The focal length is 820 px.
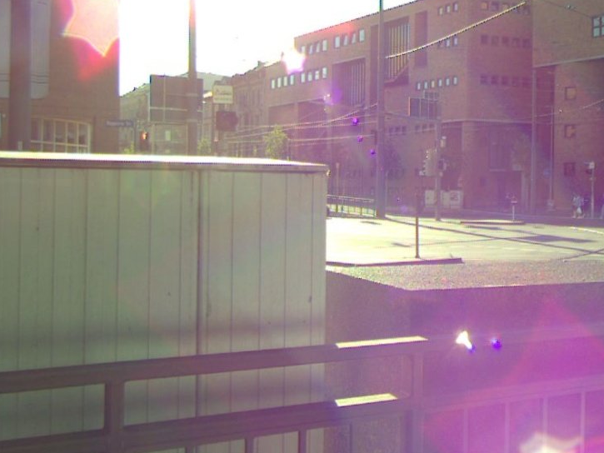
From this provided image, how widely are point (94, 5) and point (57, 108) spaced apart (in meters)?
3.54

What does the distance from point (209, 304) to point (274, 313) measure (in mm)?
1079

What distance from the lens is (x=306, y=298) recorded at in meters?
11.5

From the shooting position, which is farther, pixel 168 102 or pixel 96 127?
pixel 168 102

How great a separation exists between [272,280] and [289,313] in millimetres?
3656

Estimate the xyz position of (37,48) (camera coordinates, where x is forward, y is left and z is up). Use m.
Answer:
(22.79, 7.06, 4.63)

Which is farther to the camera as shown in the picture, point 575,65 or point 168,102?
point 575,65

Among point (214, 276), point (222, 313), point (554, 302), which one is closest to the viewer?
point (222, 313)

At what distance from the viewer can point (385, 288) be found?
490 inches

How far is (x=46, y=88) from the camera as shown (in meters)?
27.5

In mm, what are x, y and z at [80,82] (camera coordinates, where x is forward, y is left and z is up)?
(27853, 7235, 4609)

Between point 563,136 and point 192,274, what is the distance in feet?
209

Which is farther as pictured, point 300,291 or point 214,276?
point 214,276

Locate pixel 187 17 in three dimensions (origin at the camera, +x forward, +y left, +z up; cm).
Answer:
(3272, 447, 796)

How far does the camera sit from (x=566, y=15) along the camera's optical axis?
233ft

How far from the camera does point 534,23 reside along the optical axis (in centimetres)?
7435

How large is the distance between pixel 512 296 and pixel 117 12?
20213mm

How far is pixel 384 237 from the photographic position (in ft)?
83.3

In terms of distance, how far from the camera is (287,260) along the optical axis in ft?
56.7

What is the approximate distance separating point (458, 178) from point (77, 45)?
5373 cm

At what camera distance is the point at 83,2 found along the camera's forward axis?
1092 inches

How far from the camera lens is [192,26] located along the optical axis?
32.8 metres

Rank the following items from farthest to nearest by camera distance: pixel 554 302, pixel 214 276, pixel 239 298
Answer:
pixel 214 276
pixel 239 298
pixel 554 302
